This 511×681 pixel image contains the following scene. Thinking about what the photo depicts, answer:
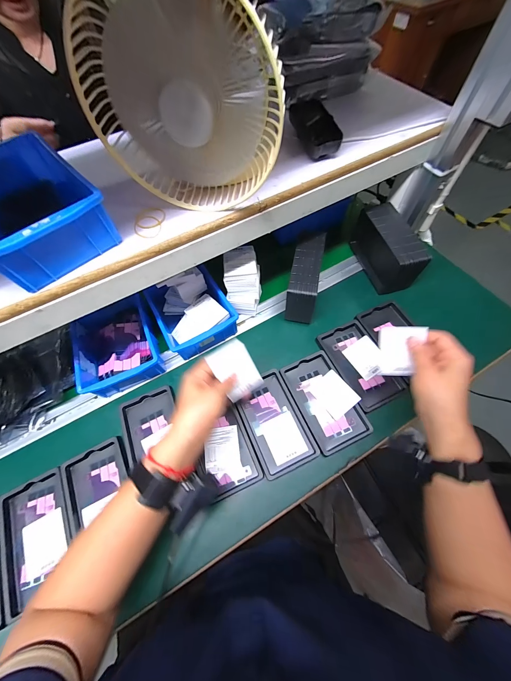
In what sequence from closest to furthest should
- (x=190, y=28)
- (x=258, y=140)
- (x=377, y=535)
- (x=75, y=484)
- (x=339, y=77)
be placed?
1. (x=190, y=28)
2. (x=258, y=140)
3. (x=75, y=484)
4. (x=339, y=77)
5. (x=377, y=535)

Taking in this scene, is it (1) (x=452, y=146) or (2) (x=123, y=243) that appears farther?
(1) (x=452, y=146)

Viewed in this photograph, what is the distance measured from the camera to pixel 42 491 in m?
0.393

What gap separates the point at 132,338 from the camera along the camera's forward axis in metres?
0.482

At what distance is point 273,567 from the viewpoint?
412mm

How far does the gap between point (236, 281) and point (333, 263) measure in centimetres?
26.7

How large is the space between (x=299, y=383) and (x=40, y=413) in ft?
1.505

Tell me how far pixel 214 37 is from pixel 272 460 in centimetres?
50.9

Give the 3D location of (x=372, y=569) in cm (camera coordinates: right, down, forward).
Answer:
(31.4, 61.5, 68.0)

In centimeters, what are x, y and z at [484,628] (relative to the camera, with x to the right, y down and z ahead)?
(19.5, 24.6, 21.6)

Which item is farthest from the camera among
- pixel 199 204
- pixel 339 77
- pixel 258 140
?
pixel 339 77

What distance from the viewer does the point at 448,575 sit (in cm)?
28.9

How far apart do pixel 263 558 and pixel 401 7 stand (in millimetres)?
2451

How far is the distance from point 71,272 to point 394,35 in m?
2.247

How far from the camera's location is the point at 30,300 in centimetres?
28.7

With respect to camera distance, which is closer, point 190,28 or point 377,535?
point 190,28

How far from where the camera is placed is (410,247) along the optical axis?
1.552 ft

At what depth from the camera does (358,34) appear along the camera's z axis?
384 millimetres

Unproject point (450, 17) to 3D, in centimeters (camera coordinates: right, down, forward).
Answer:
(105.3, -174.3, 136.4)

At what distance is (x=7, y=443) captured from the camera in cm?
43.2

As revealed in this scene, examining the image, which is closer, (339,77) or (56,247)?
(56,247)

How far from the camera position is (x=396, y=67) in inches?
60.30

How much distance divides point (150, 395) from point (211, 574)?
30.8 centimetres
